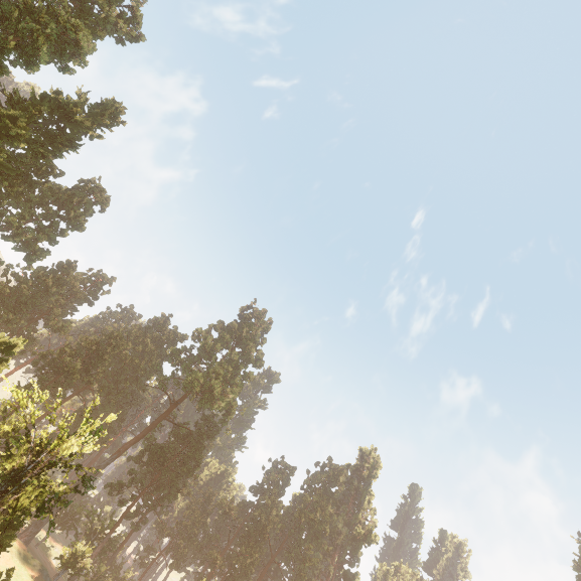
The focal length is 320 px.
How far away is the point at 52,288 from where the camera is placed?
50.2 meters

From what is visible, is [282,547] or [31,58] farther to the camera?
[282,547]

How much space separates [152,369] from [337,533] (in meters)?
54.9

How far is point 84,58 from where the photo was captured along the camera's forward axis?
35.8 meters

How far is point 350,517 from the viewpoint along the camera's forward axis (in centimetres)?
7521

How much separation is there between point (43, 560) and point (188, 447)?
2525cm

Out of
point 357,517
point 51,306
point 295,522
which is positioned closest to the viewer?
point 51,306

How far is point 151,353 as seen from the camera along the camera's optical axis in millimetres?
64181

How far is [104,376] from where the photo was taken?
6025 cm

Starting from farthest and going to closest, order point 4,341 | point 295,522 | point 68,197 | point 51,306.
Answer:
point 295,522 > point 51,306 > point 68,197 > point 4,341

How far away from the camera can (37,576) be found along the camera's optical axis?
3958cm

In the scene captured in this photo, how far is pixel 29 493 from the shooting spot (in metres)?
23.8

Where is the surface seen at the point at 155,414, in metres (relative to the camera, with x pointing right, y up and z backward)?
(-30.93, -28.79, -74.18)

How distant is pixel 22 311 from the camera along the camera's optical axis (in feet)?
156

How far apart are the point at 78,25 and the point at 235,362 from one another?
52755mm

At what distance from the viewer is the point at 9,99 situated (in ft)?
116

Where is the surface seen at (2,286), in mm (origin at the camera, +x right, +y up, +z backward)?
(-39377, 407, -44867)

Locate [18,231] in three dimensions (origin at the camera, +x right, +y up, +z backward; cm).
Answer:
(-3299, 710, -3995)

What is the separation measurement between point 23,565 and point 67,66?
190 feet

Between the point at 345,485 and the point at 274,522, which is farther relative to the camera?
the point at 345,485

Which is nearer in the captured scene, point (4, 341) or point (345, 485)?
point (4, 341)

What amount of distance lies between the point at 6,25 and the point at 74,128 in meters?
10.1

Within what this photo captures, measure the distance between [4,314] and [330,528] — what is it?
74.4 m
